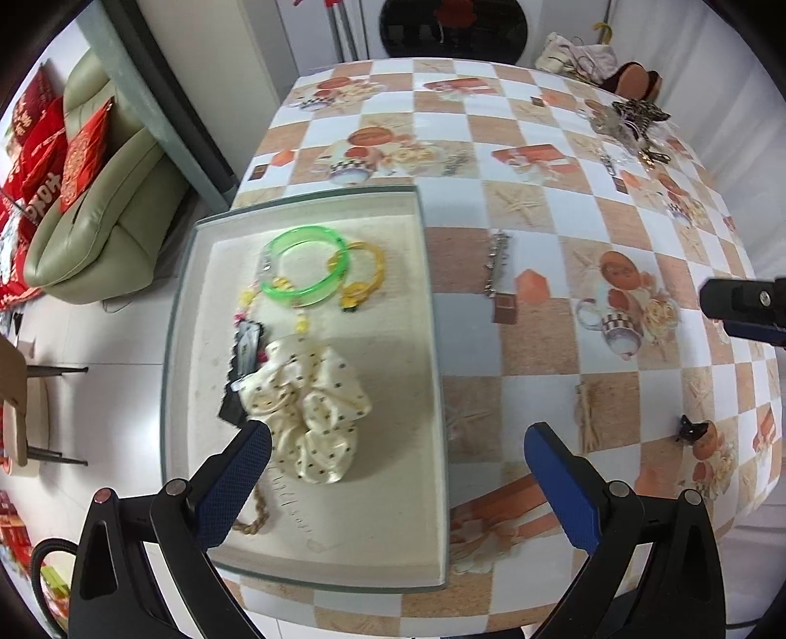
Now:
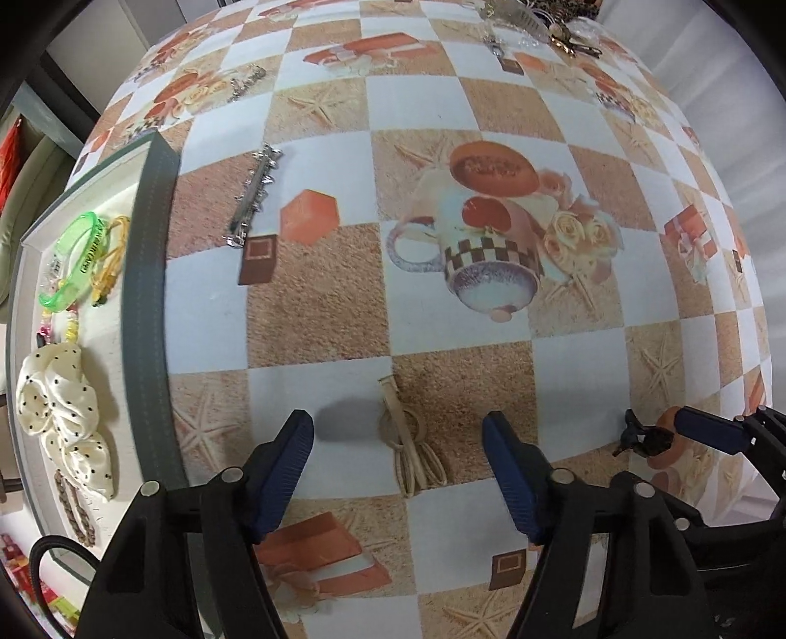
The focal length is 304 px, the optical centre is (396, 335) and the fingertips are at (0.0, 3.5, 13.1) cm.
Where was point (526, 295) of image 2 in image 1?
[636, 347]
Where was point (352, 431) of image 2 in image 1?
[559, 415]
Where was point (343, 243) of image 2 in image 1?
[554, 308]
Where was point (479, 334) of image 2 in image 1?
[617, 366]
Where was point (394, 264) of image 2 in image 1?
[580, 323]
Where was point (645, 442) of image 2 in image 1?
[693, 435]
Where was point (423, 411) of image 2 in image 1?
[594, 405]
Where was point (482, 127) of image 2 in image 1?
[612, 240]
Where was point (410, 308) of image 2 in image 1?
[588, 349]
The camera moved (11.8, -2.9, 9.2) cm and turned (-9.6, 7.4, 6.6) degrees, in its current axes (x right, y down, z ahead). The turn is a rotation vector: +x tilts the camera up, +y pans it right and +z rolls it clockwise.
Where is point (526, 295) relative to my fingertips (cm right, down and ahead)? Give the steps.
In image 1: (636, 347)
Lens distortion: too large to triangulate
Estimated depth ≈ 13.7 cm
Right of the camera ≈ 6.3 cm
Down from the camera ≈ -2.0 cm
Offset = (right, down, depth) - fingertips = (6.3, -2.0, 13.7) - (0.0, 3.5, 13.1) = (6.3, -5.5, 0.6) cm
Between the fingers? no
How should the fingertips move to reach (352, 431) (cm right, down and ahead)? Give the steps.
In image 1: (559, 415)
Lens distortion: too large to triangulate
Estimated depth ≈ 12.6 cm
Right of the camera = (x - centre x) · depth / focal length = (352 - 396) · 12.6 / 304 = -1.8 cm
Down from the camera = (y - centre y) · depth / focal length = (431 - 335) · 12.6 / 304 = 4.0 cm
Offset = (right, down, depth) - fingertips = (-1.8, 4.0, 12.6) - (0.0, 3.5, 13.1) = (-1.8, 0.5, -0.5) cm
Between the fingers? yes
